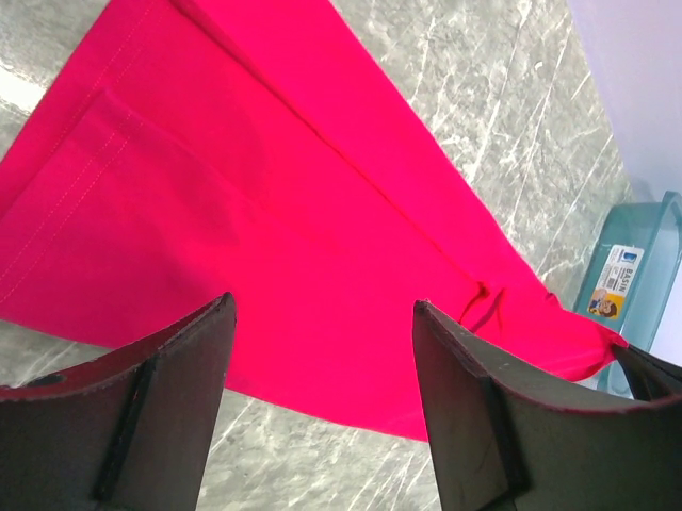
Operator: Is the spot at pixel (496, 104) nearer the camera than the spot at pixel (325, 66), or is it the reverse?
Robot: spot at pixel (325, 66)
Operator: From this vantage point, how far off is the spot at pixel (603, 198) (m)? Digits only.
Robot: 0.702
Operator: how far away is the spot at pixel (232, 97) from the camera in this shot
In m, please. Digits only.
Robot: 0.252
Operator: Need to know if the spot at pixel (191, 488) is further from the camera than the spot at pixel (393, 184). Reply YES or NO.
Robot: NO.
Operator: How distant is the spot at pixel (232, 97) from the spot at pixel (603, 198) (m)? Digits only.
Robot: 0.683
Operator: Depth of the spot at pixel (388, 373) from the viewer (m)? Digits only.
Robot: 0.406
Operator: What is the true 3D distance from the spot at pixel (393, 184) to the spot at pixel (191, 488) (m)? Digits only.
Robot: 0.287
